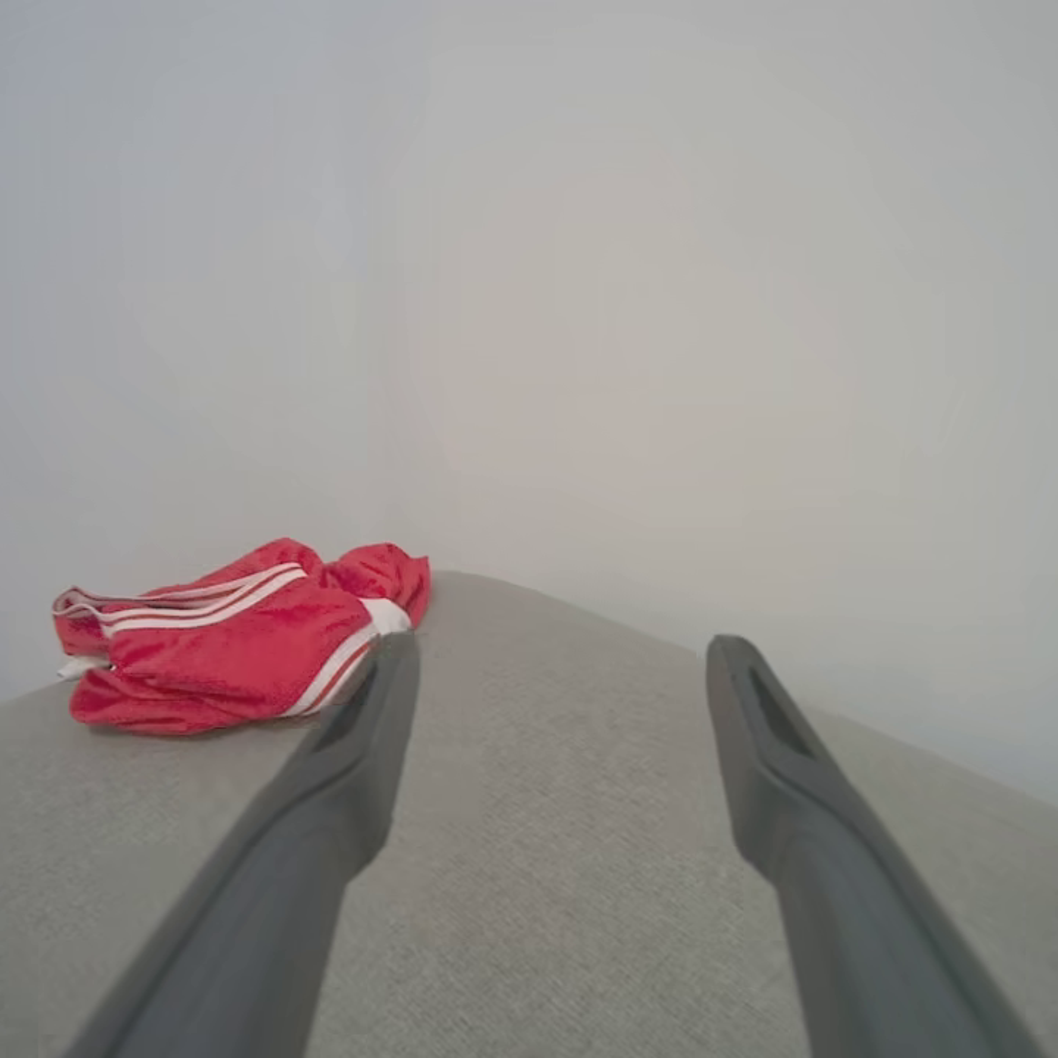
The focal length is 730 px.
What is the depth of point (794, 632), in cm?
60.5
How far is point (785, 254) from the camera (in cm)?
53.9
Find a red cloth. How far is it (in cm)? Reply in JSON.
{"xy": [232, 648], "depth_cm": 40.6}
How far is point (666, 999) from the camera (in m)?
0.254
